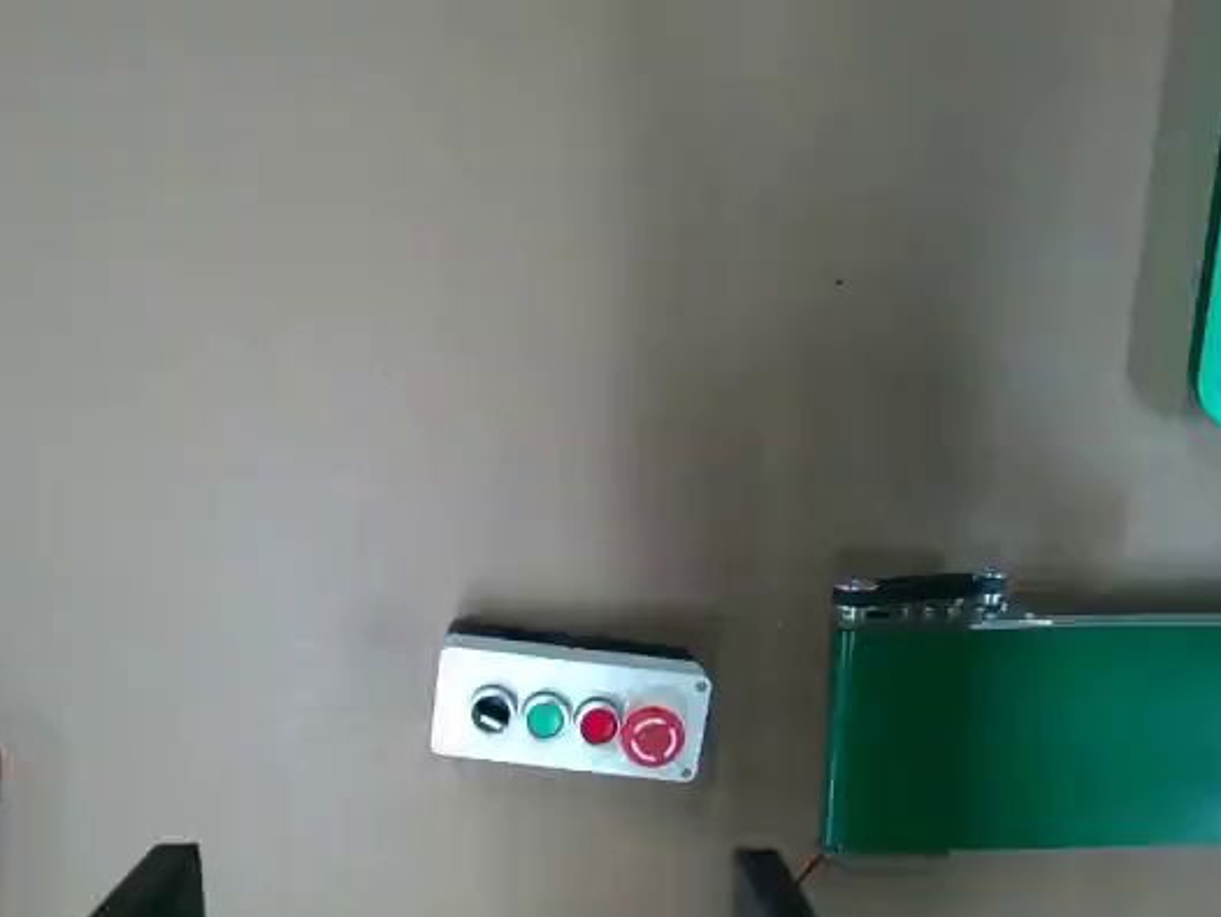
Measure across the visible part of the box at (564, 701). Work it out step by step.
True span ≈ 17.1 cm
Opposite edges: (434, 684), (706, 721)
Span in pixels = sqrt((706 - 434)^2 + (721 - 684)^2) = 275 px
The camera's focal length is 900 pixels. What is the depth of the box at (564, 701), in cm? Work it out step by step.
Distance = focal length * true span / span in pixels = 900 * 17.1 / 275 = 56.0 cm
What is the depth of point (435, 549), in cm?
61.1
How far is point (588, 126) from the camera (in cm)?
56.2
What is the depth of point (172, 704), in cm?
62.8
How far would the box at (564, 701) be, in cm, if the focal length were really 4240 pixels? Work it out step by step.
Distance = focal length * true span / span in pixels = 4240 * 17.1 / 275 = 263.7 cm
